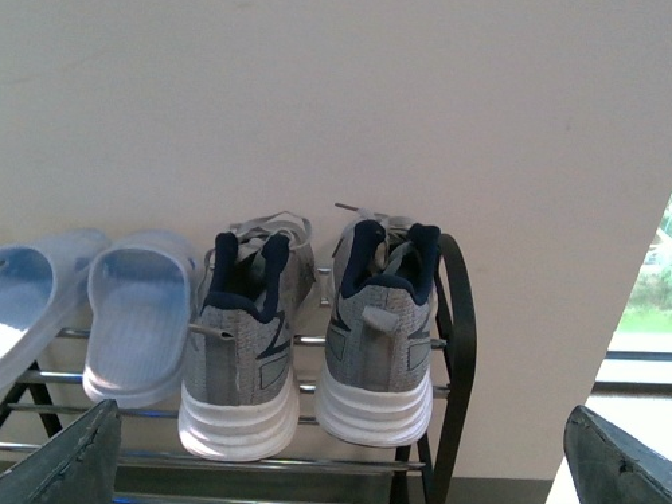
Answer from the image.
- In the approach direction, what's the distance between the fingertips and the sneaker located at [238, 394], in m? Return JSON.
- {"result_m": 0.167}
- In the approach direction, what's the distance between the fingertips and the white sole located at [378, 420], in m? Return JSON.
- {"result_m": 0.172}
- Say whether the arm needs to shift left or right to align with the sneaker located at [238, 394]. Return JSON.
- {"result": "left"}
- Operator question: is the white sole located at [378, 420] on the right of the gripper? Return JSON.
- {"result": true}
